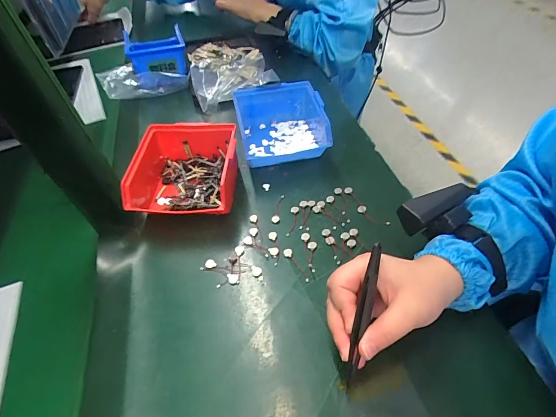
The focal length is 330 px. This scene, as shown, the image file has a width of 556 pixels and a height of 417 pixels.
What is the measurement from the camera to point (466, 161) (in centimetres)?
131.8

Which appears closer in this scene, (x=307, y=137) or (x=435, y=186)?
(x=307, y=137)

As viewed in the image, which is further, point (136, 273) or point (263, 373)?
point (136, 273)

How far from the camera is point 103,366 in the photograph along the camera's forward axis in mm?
302

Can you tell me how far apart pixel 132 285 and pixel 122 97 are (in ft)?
1.277

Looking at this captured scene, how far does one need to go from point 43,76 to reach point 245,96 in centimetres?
27.2

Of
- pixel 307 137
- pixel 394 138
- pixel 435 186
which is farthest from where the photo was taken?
pixel 394 138

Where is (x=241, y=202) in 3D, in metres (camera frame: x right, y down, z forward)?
(-0.050, -0.008, 0.440)

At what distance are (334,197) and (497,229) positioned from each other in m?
0.181

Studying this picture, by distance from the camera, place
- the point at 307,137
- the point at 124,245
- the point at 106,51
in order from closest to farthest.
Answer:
the point at 124,245 < the point at 307,137 < the point at 106,51

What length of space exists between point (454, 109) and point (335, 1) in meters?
1.445

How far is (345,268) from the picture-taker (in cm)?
27.4

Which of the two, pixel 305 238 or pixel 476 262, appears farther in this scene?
pixel 305 238

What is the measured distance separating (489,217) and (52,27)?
523 mm

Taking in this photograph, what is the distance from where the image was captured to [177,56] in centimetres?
59.1

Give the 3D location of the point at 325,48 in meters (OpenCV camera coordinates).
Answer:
(0.089, -0.303, 0.621)

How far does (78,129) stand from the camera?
314 mm

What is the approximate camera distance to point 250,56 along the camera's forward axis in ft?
2.108

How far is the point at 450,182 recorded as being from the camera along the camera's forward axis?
51.97 inches

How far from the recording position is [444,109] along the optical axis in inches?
67.63

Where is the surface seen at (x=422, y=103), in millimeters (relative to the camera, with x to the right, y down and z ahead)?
(722, -524, 1647)

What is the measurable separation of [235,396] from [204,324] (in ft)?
0.236

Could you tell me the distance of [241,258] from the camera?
37.4 centimetres
